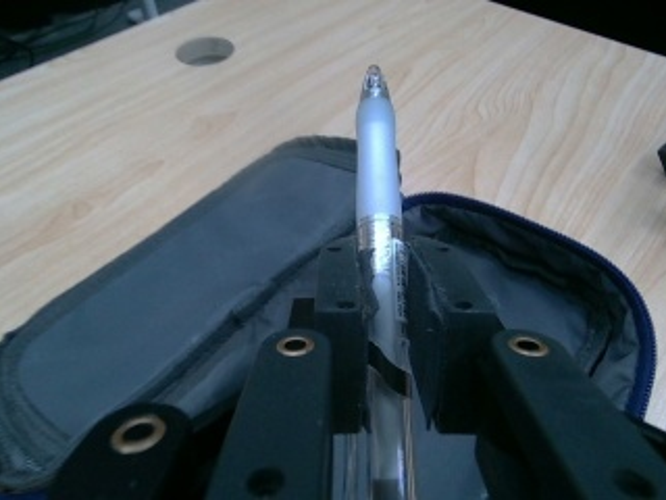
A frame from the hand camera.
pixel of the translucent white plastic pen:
377,196
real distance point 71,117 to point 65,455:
27 centimetres
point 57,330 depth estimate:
20 centimetres
